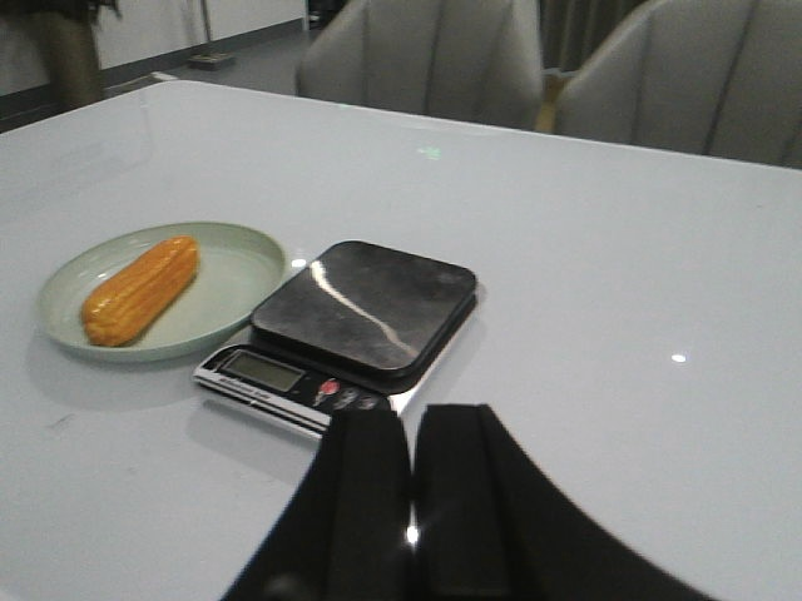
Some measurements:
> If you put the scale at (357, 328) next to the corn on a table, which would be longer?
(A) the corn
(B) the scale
(B)
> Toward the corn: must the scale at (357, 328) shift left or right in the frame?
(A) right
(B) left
(B)
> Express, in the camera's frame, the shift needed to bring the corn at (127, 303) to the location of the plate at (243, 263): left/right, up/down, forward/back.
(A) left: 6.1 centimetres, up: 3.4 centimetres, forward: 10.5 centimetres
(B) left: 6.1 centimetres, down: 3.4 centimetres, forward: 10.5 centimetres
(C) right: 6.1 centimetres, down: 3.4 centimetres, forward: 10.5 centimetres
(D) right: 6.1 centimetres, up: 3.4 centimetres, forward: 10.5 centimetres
(D)
